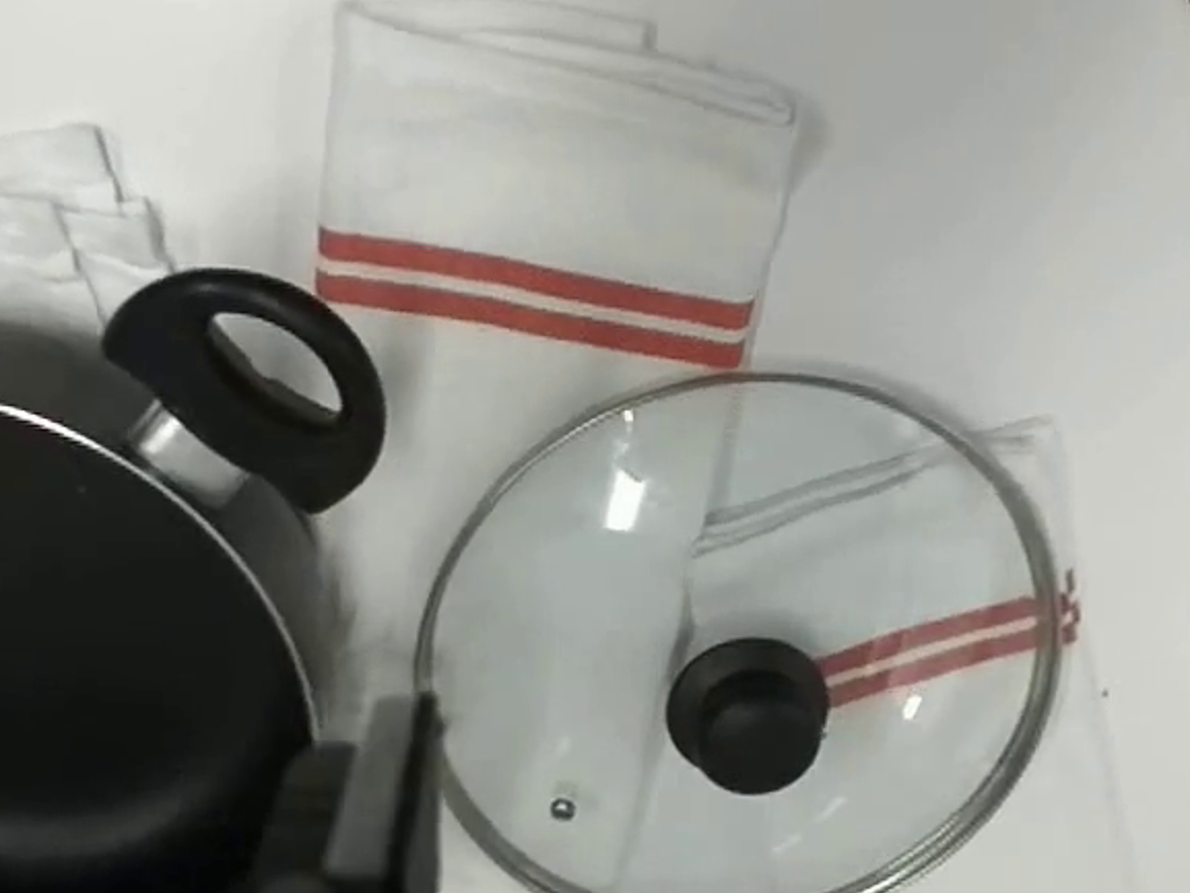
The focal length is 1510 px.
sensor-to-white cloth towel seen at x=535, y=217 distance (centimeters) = 51.0
